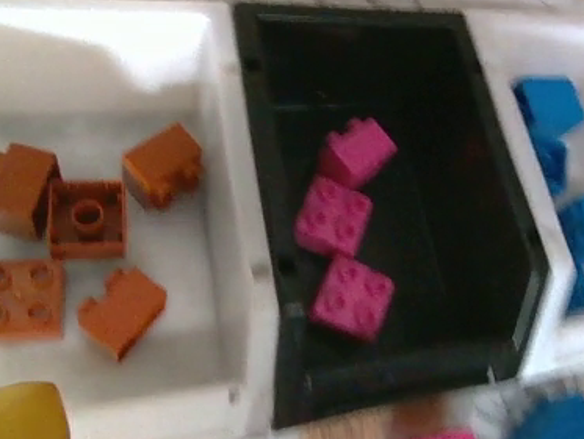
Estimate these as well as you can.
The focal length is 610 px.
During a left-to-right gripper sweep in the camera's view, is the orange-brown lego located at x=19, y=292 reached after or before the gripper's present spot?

before

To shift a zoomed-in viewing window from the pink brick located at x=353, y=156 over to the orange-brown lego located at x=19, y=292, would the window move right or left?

left

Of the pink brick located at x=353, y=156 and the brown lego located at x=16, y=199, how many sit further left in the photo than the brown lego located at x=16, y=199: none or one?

none

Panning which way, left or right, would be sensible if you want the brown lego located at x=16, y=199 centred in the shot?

left

